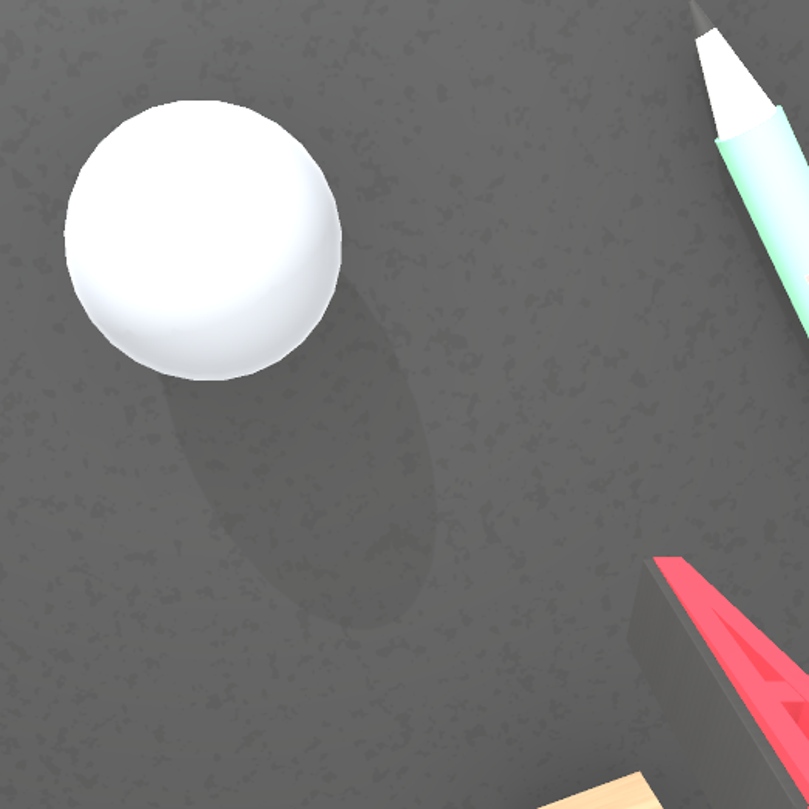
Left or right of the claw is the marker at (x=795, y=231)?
right
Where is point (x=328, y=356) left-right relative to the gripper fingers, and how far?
1.2 cm right
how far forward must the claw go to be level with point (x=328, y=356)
around 5.9 cm
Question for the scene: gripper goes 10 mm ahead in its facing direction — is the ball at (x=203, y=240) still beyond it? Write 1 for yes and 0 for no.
1
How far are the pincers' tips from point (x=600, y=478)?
around 8.8 cm
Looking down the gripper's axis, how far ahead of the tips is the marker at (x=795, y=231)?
around 5.5 cm
